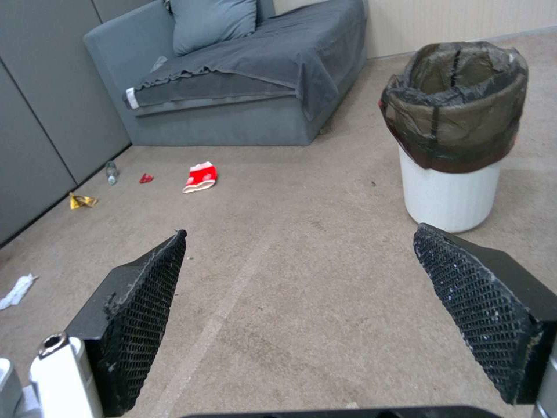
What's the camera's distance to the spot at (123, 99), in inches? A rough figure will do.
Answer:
68 inches or so.
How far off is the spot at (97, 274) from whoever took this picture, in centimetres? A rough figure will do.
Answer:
The spot at (97, 274) sits about 101 centimetres away.
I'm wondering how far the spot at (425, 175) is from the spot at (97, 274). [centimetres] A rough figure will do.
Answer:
Straight line: 107 centimetres.
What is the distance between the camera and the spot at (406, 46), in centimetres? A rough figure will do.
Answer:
157 centimetres from the camera.
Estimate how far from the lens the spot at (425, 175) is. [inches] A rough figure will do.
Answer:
Close to 24 inches.
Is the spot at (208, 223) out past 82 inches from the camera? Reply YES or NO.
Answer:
NO.
